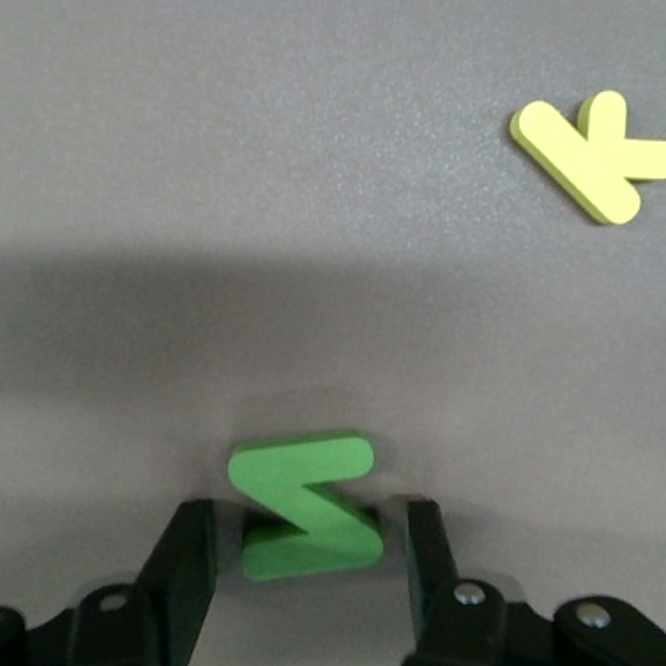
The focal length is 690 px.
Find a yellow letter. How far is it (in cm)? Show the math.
Location: (597, 156)
Endpoints: (556, 183), (626, 113)
Size in the image = sqrt((626 - 556)**2 + (183 - 113)**2) = 99 px
Real size ~ 2.0 cm
Depth = focal length * real size / size in the image = 690 * 2.0 / 99 = 13.9 cm
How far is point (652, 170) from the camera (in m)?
0.145
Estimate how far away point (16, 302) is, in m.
0.147
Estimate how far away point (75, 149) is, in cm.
14.6
